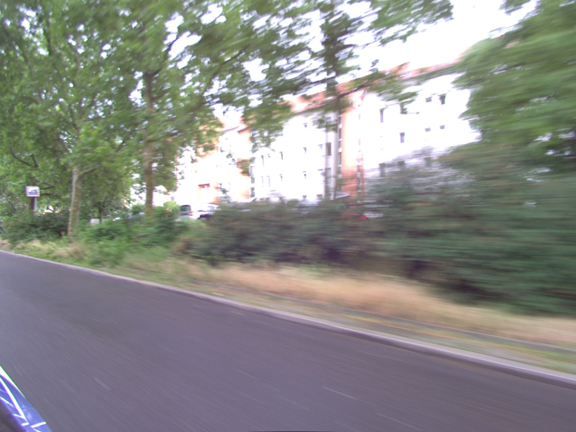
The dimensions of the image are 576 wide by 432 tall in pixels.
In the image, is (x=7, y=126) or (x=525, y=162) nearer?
(x=525, y=162)

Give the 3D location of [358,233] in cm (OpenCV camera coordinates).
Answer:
(122, 29, 622)

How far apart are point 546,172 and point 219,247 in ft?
20.8

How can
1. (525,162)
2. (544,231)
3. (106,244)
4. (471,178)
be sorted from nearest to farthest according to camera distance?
(544,231)
(525,162)
(471,178)
(106,244)

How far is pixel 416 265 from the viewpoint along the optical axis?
236 inches

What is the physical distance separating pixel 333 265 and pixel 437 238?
2299 mm

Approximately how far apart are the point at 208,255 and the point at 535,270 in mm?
6671

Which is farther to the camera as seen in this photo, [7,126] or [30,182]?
[30,182]

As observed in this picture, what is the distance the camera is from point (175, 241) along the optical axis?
1082cm

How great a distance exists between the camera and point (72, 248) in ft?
43.2

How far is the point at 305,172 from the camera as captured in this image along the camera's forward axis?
40.4 metres

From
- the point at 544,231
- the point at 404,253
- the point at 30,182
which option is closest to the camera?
the point at 544,231

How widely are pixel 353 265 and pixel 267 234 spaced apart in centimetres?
182

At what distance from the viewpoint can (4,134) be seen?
61.2ft

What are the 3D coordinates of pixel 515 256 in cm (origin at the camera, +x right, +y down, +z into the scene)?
(281, 48, 439)

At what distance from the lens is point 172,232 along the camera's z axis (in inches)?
419

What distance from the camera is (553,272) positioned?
4154 millimetres

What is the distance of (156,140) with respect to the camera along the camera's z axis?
12.4m

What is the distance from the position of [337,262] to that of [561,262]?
3597 millimetres

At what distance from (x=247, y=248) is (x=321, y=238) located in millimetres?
1872

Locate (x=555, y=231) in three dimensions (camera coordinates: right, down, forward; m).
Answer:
(3.09, 0.18, 4.10)

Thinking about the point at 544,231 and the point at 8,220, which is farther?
the point at 8,220

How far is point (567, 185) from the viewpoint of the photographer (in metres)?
4.25
